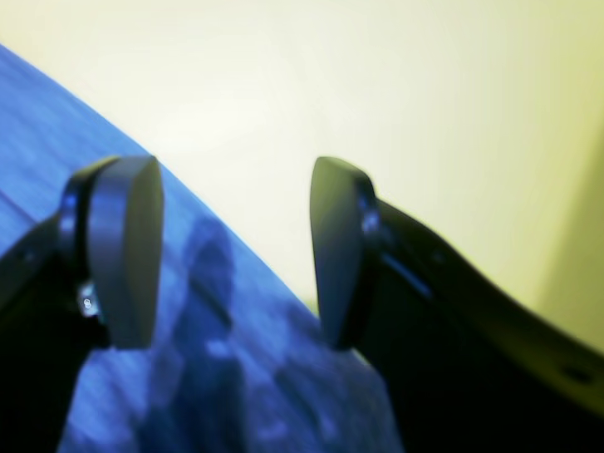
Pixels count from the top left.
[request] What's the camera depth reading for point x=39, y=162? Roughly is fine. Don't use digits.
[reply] Seven inches
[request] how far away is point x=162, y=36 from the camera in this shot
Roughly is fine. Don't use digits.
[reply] Seven inches
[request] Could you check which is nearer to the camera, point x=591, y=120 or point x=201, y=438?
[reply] Point x=201, y=438
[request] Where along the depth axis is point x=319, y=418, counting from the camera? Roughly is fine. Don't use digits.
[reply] Seven inches
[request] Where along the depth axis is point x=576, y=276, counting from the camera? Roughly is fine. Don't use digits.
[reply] Eight inches
